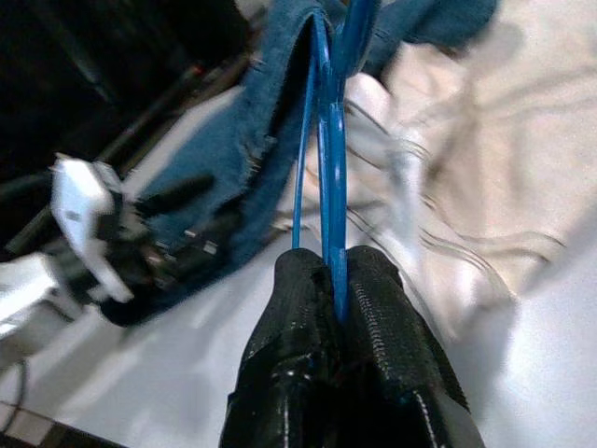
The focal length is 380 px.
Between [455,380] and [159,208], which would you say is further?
[159,208]

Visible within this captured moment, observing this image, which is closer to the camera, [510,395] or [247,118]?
[510,395]

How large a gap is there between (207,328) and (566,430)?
22.7cm

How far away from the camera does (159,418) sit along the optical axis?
25.4cm

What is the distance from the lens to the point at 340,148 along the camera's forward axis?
0.297 feet

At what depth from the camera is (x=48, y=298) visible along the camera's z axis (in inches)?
10.22

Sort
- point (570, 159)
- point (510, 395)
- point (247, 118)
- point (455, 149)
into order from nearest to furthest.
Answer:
1. point (510, 395)
2. point (570, 159)
3. point (455, 149)
4. point (247, 118)

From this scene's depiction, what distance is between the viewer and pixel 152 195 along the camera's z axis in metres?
0.32

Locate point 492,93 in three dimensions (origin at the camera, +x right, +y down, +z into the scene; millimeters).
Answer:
(148, -99, 287)

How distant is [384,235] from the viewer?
0.21 m

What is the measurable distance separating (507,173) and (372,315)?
192 mm

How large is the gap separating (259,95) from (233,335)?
179 mm

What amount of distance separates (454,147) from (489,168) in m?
0.03

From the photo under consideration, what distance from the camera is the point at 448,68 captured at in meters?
0.33

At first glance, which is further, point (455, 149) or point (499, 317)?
point (455, 149)

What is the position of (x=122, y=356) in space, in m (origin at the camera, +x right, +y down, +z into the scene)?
(-0.150, 0.113, 0.324)

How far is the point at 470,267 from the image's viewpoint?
19.1 centimetres

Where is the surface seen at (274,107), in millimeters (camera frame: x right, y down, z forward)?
(-16, -82, 267)

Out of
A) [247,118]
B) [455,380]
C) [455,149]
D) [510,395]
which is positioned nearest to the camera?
[455,380]

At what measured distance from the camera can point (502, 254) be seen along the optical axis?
7.44 inches

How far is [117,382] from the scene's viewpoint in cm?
30.3

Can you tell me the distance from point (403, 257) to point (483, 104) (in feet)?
0.53

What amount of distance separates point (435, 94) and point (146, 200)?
0.804 ft
